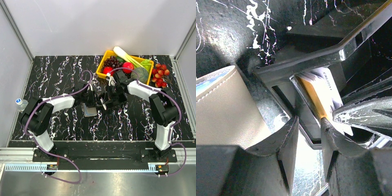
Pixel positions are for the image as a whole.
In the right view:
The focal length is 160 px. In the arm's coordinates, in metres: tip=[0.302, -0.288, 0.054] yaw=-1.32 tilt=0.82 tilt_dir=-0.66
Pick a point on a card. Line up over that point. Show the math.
Card: pixel (324, 87)
Going straight down, the gripper lands at: (308, 120)
Error right in the image ~ -0.001 m
Error up in the image ~ 0.037 m
Image right, in the arm's axes = (cos(yaw), sin(yaw)) = (cos(-1.32), sin(-1.32)) = (0.248, -0.969)
Image up, in the arm's axes = (-sin(yaw), cos(yaw)) = (0.969, 0.248)
Move = error right * image right + error up * image up = -0.001 * (0.248, -0.969) + 0.037 * (0.969, 0.248) = (0.036, 0.010) m
New position = tip + move = (0.302, -0.288) + (0.036, 0.010) = (0.338, -0.278) m
Distance to move = sqrt(0.036**2 + 0.010**2) = 0.037 m
Already lined up (within 0.02 m)? 0.037 >= 0.02, so no
